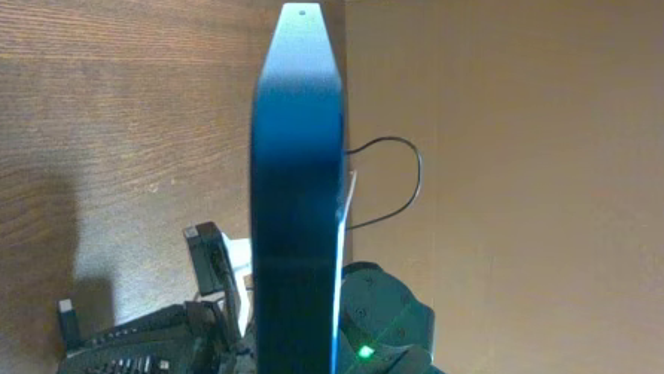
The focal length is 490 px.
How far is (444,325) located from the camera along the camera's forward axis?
104.3 centimetres

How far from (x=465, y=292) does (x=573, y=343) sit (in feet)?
0.73

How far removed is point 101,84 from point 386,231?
2.590ft

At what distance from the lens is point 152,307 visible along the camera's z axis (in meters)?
0.40

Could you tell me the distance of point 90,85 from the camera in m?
0.33

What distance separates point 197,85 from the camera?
1.502 feet

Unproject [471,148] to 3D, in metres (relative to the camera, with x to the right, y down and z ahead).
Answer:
(0.270, -0.076, 0.956)

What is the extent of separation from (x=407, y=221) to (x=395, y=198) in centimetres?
5.3

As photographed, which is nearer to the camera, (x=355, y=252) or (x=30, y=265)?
(x=30, y=265)

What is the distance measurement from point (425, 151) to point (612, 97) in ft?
1.11

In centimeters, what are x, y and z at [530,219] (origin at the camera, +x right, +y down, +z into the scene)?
(38.0, 6.2, 94.8)

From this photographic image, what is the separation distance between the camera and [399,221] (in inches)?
40.89

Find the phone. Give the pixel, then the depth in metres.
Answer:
(298, 209), 0.056 metres

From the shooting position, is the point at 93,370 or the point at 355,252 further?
the point at 355,252

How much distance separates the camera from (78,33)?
12.42 inches

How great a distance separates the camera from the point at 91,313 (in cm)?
33.3

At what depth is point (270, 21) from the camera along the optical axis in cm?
61.7

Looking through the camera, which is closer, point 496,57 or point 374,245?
point 496,57
